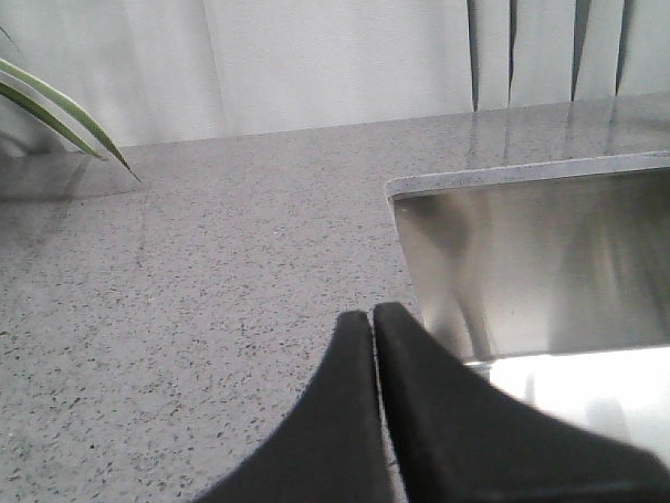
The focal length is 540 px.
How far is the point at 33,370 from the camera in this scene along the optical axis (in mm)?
265

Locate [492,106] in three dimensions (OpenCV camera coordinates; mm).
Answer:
(168, -155, 581)

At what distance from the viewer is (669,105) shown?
57.8cm

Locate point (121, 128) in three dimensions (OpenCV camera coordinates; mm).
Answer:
(-224, -129, 564)

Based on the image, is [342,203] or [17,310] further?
[342,203]

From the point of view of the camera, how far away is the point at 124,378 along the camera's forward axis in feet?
0.838

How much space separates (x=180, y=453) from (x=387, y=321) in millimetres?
149

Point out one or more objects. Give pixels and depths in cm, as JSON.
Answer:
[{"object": "counter", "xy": [186, 274], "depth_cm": 33.3}]

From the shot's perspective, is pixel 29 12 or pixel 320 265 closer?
pixel 320 265

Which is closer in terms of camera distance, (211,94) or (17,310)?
(17,310)

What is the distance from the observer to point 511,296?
532 mm

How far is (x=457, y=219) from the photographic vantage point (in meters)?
0.484

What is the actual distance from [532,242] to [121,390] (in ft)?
1.260

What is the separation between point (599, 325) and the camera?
0.547 metres

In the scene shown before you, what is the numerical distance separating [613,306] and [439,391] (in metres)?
0.533

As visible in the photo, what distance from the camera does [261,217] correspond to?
39.9 cm

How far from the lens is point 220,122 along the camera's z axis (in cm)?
57.8

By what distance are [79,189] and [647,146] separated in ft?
1.664
